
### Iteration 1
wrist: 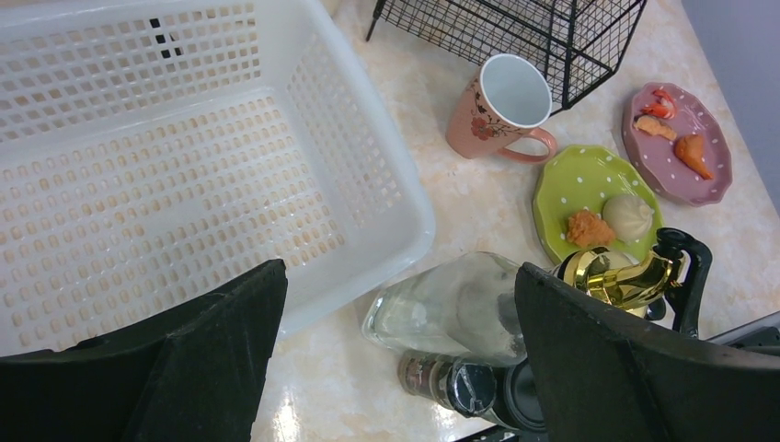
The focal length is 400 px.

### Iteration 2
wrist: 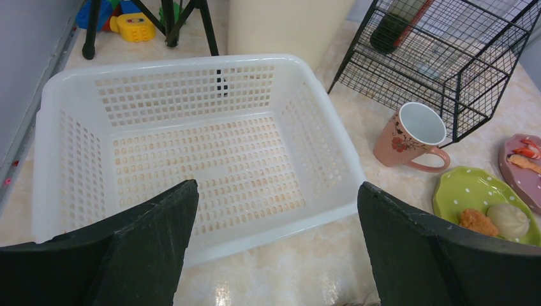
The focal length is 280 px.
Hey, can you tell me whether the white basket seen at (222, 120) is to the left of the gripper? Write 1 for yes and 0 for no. 1
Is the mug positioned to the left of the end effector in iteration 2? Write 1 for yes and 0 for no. 0
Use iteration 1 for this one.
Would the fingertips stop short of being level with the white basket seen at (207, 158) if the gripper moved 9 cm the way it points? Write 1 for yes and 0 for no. 1
